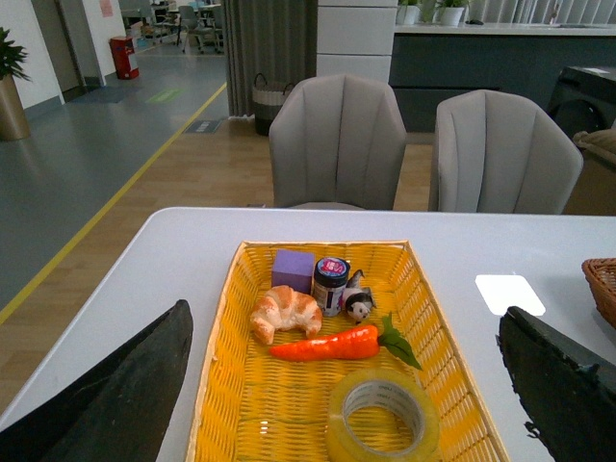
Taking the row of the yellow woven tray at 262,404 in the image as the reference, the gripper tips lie above it.
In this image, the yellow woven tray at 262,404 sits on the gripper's left.
